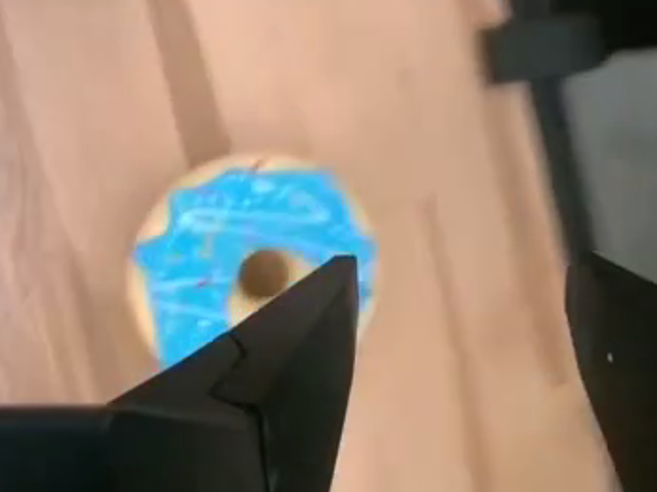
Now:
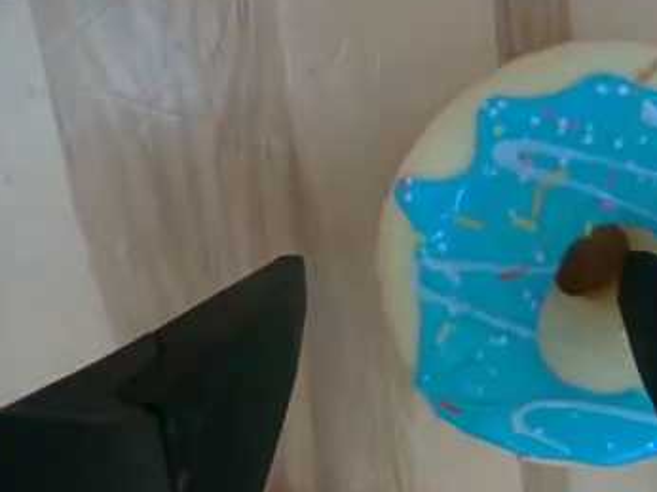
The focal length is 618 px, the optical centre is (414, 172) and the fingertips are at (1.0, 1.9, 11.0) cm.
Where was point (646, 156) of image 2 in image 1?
[261, 207]
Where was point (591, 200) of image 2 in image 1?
[242, 236]
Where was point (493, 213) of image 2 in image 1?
[186, 252]
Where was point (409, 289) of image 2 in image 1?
[145, 305]
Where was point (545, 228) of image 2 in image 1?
[218, 255]
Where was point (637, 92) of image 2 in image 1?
[251, 176]
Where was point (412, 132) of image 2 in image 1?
[140, 219]
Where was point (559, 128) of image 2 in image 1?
[212, 201]
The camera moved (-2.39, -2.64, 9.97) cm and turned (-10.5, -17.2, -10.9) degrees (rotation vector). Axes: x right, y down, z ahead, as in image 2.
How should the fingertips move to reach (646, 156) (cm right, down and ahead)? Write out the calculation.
Match in image 1: (261, 207)
Lens distortion: small
Corrected for the turn = (261, 207) rotated by (10.5, 17.2, 10.9) degrees = (455, 82)
Parallax in x = 455 - 646 = -191 px
Pixels from centre = 455 - 414 = 41 px
Depth = (focal length * move right - pixels from centre * move ahead) / parallax = (618 * (-2.39) - 41 * 9.97) / (-191) = (-1477.02 - 408.77) / (-191) = -1885.79 / (-191) = 9.9 cm
Right of the camera = (x - centre x) * depth / focal length = (646 - 414) * 9.9 / 618 = 3.7 cm
Down from the camera = (y - centre y) * depth / focal length = (156 - 172) * 9.9 / 618 = -0.3 cm
From the fingertips = (right, down, depth) - fingertips = (3.7, -0.3, 9.9) - (1.0, 1.9, 11.0) = (2.7, -2.2, -1.1) cm
Would closing now pinch that exact spot? no
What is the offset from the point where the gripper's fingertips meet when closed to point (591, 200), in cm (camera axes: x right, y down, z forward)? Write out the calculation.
Match in image 1: (242, 236)
Lens distortion: small
Corrected for the turn = (242, 236) rotated by (10.5, 17.2, 10.9) degrees = (433, 107)
Parallax in x = 433 - 591 = -158 px
Pixels from centre = 433 - 414 = 19 px
Depth = (focal length * move right - pixels from centre * move ahead) / parallax = (618 * (-2.39) - 19 * 9.97) / (-158) = (-1477.02 - 189.43) / (-158) = -1666.45 / (-158) = 10.5 cm
Right of the camera = (x - centre x) * depth / focal length = (591 - 414) * 10.5 / 618 = 3.0 cm
Down from the camera = (y - centre y) * depth / focal length = (200 - 172) * 10.5 / 618 = 0.5 cm
From the fingertips = (right, down, depth) - fingertips = (3.0, 0.5, 10.5) - (1.0, 1.9, 11.0) = (2.0, -1.4, -0.5) cm
Would closing now pinch that exact spot? maybe
